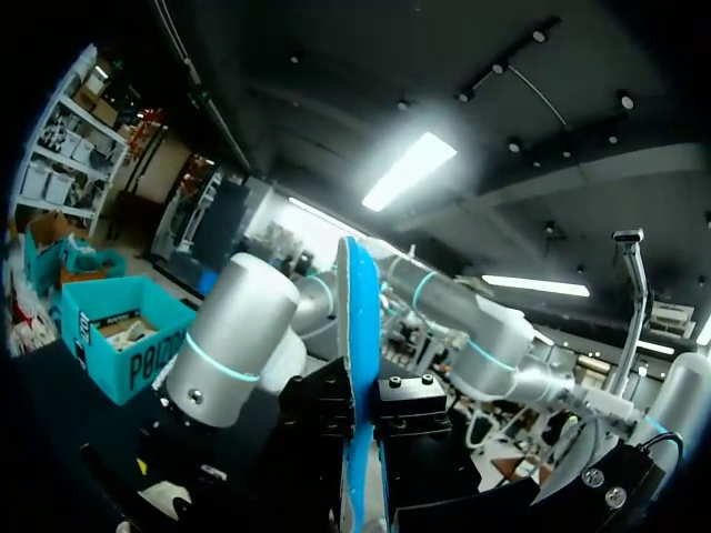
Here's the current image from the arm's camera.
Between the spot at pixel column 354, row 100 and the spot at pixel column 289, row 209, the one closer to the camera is the spot at pixel column 354, row 100.
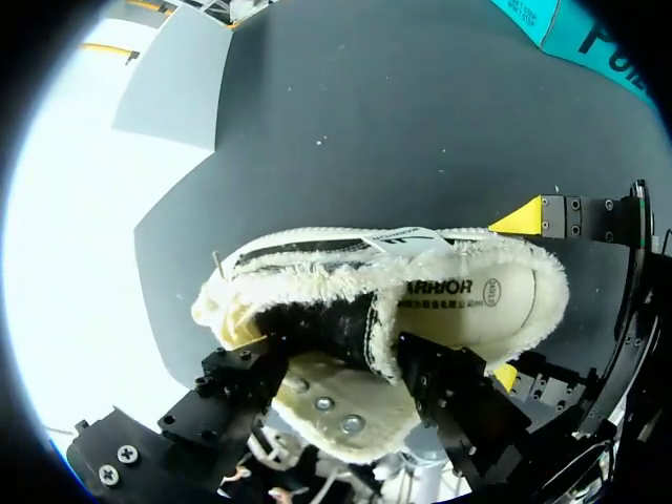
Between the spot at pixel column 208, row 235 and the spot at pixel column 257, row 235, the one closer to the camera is the spot at pixel column 257, row 235.
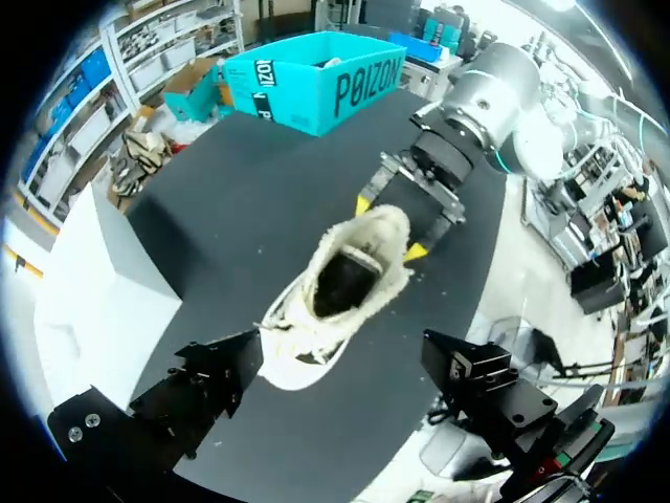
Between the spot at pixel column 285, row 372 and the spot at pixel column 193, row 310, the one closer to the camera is the spot at pixel column 285, row 372.
